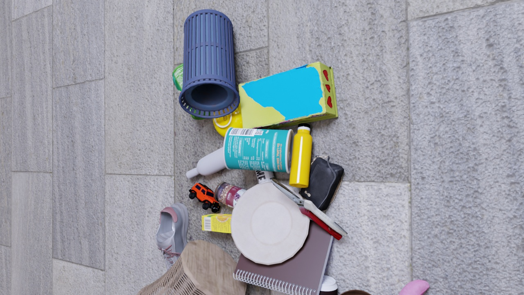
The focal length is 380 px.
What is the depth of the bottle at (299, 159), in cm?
85.1
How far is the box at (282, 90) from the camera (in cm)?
87.9
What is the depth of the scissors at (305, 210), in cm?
82.4
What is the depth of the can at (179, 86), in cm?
102.6
